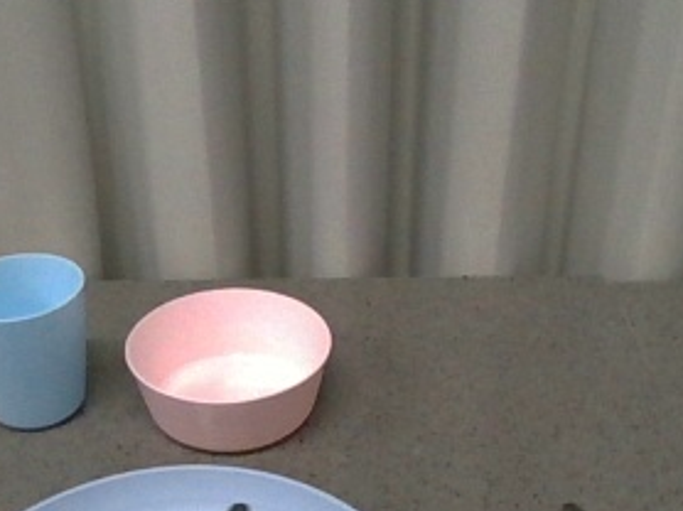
Q1. I want to know how far point x=637, y=320 is from the camera. Answer in centimetres. A rough figure will do. Format: JSON
A1. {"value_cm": 67}

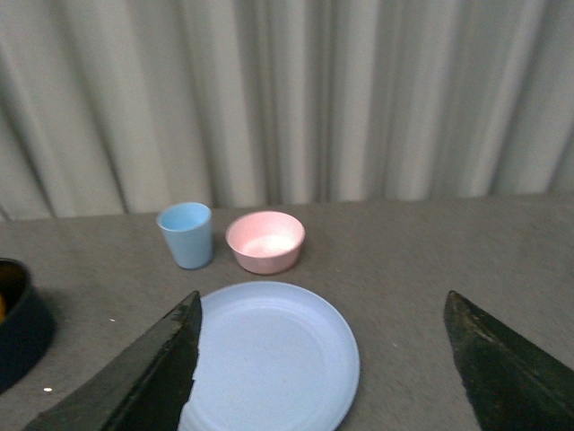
Q2. I want to know how far point x=394, y=292 is from the camera. Answer in centimetres. A rough figure will do. Format: JSON
A2. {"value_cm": 50}

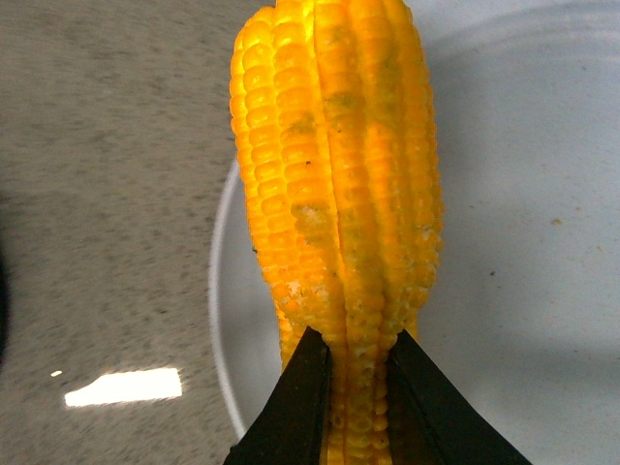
Q3. I want to know how far point x=399, y=299 is from the camera. Answer in centimetres. A rough figure will do. Format: JSON
A3. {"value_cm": 8}

